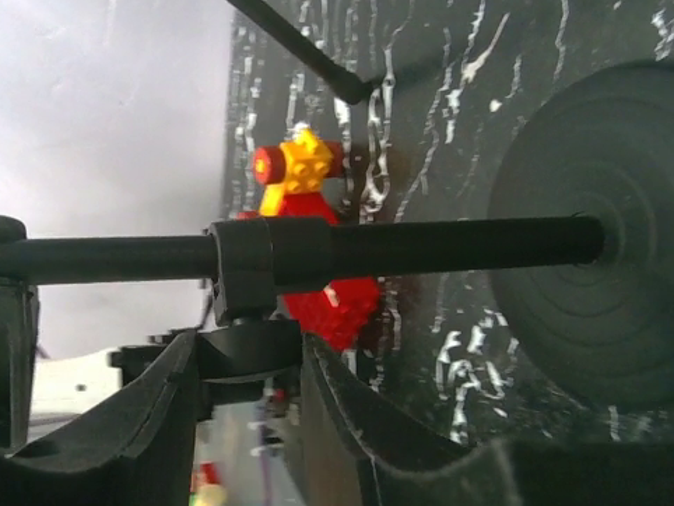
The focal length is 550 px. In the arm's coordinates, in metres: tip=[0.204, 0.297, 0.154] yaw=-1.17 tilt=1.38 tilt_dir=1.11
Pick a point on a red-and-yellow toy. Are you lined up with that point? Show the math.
Red-and-yellow toy: at (291, 169)
Spot straight below the gripper: (594, 331)
Error right in the image ≈ -0.212 m
Error up in the image ≈ 0.086 m
Image right, in the arm's axes = (cos(yaw), sin(yaw)) = (cos(-1.17), sin(-1.17)) = (0.390, -0.921)
Image up, in the arm's axes = (-sin(yaw), cos(yaw)) = (0.921, 0.390)
Move = error right × image right + error up × image up = -0.212 × (0.390, -0.921) + 0.086 × (0.921, 0.390) = (-0.003, 0.229) m
Target = tip + move = (0.204, 0.297) + (-0.003, 0.229) = (0.201, 0.526) m
Distance to move = √((-0.003)² + 0.229²) = 0.229 m
Lined up (within 0.02 m)? 0.229 ≥ 0.02, so no
